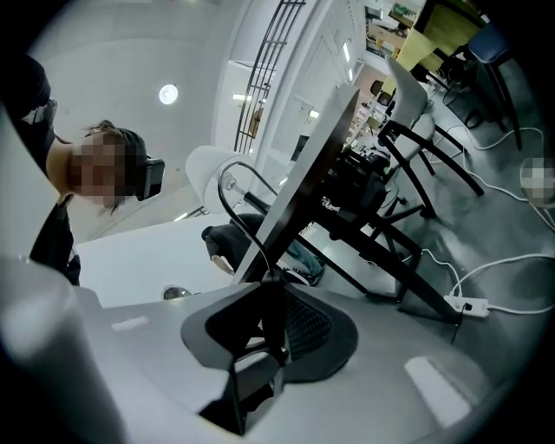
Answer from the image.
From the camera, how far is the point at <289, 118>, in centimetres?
287.9 cm
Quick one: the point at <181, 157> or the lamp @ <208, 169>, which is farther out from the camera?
the point at <181, 157>
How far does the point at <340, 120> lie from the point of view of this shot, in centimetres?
8.7 cm
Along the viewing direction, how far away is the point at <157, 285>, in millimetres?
1410 mm
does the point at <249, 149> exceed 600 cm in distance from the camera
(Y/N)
N
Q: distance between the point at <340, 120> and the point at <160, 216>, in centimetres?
648.7 cm
